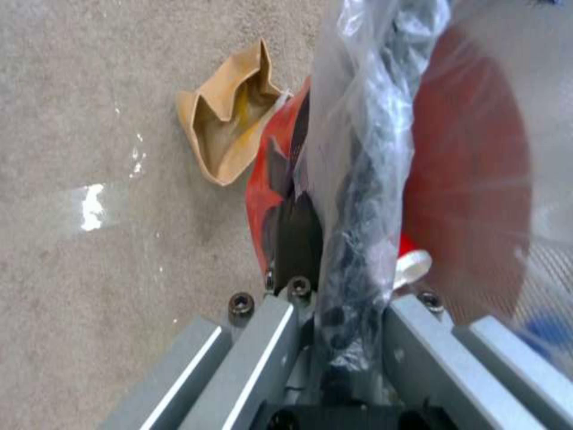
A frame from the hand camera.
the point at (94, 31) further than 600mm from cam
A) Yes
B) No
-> B)
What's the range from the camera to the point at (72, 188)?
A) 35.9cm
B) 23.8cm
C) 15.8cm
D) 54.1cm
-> A)
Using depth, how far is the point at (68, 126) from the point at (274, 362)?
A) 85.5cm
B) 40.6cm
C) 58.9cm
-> B)
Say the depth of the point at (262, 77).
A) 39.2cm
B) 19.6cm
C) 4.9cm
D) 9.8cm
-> A)
